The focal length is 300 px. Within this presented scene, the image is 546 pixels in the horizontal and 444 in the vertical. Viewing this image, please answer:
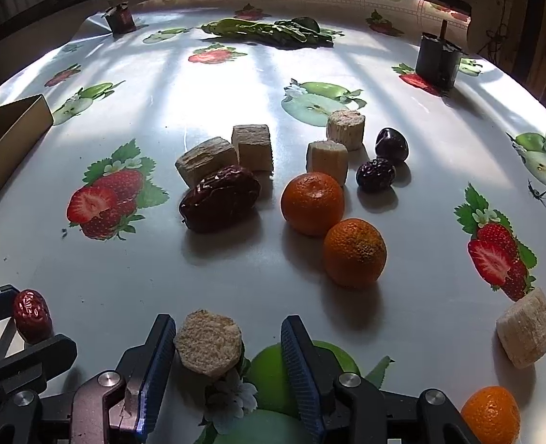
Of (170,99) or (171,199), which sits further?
(170,99)

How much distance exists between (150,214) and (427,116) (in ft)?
0.866

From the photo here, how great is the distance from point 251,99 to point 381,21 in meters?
0.450

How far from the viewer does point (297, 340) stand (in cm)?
9.6

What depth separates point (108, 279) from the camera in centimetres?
13.6

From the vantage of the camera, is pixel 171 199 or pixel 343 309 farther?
pixel 171 199

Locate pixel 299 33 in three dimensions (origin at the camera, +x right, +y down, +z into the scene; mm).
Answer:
(46, -259, 351)

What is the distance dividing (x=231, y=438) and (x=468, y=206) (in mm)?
202

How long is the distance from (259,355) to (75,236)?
13.1 centimetres

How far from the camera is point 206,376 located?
0.102 metres

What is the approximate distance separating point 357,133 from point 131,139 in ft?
0.566

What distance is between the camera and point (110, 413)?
0.185 ft

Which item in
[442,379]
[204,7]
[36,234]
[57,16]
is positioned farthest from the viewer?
[57,16]

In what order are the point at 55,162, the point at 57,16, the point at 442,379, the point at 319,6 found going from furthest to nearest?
the point at 57,16 → the point at 319,6 → the point at 55,162 → the point at 442,379

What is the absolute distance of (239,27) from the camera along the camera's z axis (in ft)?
1.219

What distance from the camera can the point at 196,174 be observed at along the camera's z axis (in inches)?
6.21

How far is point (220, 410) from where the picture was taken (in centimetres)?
10.1

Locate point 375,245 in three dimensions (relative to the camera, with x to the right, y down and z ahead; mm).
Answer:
(46, 10, 126)

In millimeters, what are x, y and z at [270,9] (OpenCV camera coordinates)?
(13, -441, 503)

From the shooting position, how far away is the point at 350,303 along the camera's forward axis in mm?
134

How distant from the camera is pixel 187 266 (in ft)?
0.472

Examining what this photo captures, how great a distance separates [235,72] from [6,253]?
0.903 feet

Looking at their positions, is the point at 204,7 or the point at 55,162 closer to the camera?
the point at 55,162
